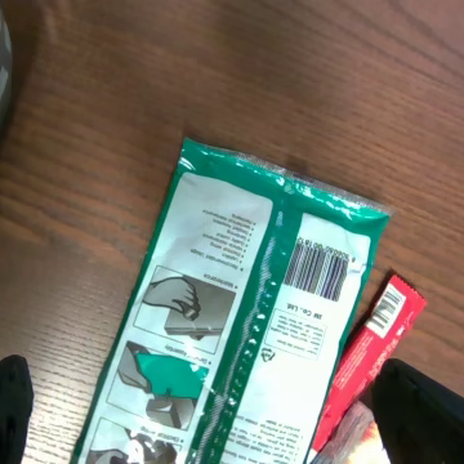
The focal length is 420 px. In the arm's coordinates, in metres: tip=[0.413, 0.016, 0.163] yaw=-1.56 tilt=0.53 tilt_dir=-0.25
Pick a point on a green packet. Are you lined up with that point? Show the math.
Green packet: pixel (218, 371)
Spot straight below the gripper: (158, 304)
Error right in the image: about 0.037 m
Error up in the image: about -0.040 m
Image right, in the arm's axes = (cos(yaw), sin(yaw)) = (cos(-1.56), sin(-1.56)) = (0.011, -1.000)
Image up, in the arm's axes = (-sin(yaw), cos(yaw)) = (1.000, 0.011)
Move = error right * image right + error up * image up = 0.037 * (0.011, -1.000) + (-0.040) * (1.000, 0.011) = (-0.040, -0.037) m
Target = tip + move = (0.413, 0.016) + (-0.040, -0.037) = (0.373, -0.021) m
Distance to move = sqrt((-0.040)^2 + (-0.037)^2) = 0.054 m
Lined up (within 0.02 m)? 0.054 >= 0.02, so no
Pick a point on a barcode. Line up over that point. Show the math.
Barcode: pixel (319, 264)
Spot straight below the gripper: (158, 304)
Error right in the image: about 0.098 m
Error up in the image: about 0.024 m
Image right, in the arm's axes = (cos(yaw), sin(yaw)) = (cos(-1.56), sin(-1.56)) = (0.011, -1.000)
Image up, in the arm's axes = (-sin(yaw), cos(yaw)) = (1.000, 0.011)
Move = error right * image right + error up * image up = 0.098 * (0.011, -1.000) + 0.024 * (1.000, 0.011) = (0.025, -0.098) m
Target = tip + move = (0.413, 0.016) + (0.025, -0.098) = (0.438, -0.082) m
Distance to move = sqrt(0.025^2 + (-0.098)^2) = 0.101 m
Lined up before the move (within 0.02 m)? 0.101 >= 0.02, so no
